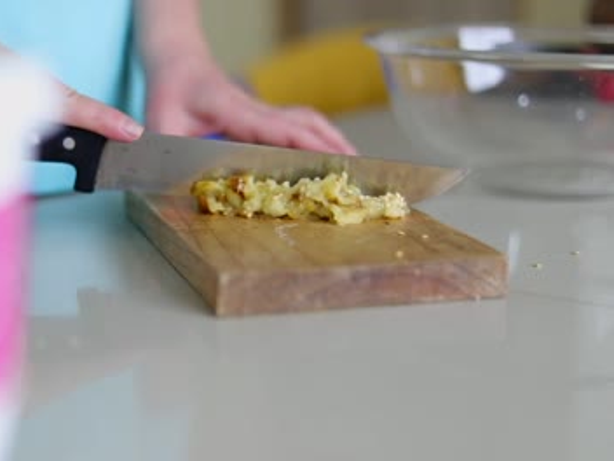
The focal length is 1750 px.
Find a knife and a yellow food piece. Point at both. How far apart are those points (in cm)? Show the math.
Knife: pixel (222, 161), depth ≈ 105.8 cm
Yellow food piece: pixel (297, 199), depth ≈ 102.8 cm
Difference across the image ≈ 5.0 cm
Depth difference = 105.8 − 102.8 = 3.0 cm
Total distance = √(difference across the image² + depth difference²) = √(5.0² + 3.0²) = 5.8 cm
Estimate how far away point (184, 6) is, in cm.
133.7
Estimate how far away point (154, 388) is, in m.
0.809
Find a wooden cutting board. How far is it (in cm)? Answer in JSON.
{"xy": [314, 259], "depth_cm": 92.6}
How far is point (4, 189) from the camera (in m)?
0.580
